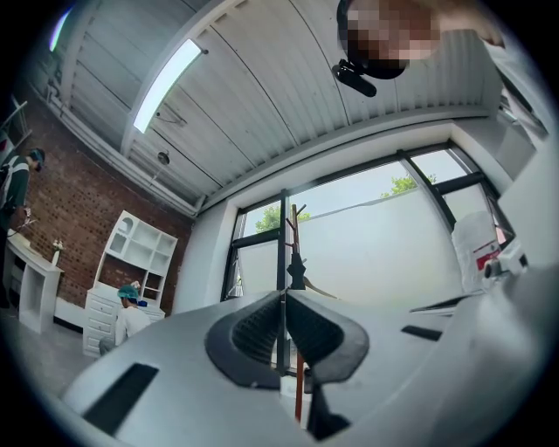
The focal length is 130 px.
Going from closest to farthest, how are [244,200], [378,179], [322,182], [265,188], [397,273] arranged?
[397,273] < [378,179] < [322,182] < [265,188] < [244,200]

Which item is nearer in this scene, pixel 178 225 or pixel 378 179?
pixel 378 179

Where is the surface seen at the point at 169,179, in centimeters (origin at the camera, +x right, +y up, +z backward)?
(-206.4, 82.2, -192.4)

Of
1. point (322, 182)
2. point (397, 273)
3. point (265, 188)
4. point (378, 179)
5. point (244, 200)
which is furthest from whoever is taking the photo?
point (244, 200)

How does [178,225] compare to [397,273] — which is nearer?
[397,273]

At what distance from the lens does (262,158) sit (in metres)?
1.74

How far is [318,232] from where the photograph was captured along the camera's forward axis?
4.546ft

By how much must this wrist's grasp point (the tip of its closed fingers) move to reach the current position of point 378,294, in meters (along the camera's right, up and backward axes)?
(0.770, -0.513, -0.723)

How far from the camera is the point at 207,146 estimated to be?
59.66 inches

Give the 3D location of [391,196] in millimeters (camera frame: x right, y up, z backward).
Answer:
(1120, 275, -1088)

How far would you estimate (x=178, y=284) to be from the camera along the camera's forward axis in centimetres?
178.2

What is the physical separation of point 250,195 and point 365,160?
167.7 cm

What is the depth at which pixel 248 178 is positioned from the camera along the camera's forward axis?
1.82m

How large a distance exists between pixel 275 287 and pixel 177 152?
92.03 inches

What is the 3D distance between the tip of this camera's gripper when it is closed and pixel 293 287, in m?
0.51

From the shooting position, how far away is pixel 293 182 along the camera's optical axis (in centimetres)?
176.0

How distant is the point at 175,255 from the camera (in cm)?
195.7

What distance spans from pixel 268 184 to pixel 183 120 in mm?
1424

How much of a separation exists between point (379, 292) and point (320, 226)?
0.84 meters

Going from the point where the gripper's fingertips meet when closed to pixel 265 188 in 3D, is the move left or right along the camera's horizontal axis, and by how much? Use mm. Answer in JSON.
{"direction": "left", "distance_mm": 226}

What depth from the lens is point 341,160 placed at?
1406 mm

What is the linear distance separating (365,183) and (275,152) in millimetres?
1216

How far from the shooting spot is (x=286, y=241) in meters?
1.44

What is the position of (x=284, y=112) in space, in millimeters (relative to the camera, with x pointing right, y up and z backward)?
(36, 1253, -1210)

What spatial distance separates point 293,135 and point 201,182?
1734mm

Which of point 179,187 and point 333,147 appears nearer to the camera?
point 333,147

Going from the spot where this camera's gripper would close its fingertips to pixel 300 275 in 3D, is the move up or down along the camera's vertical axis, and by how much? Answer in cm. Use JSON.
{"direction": "down", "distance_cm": 18.8}
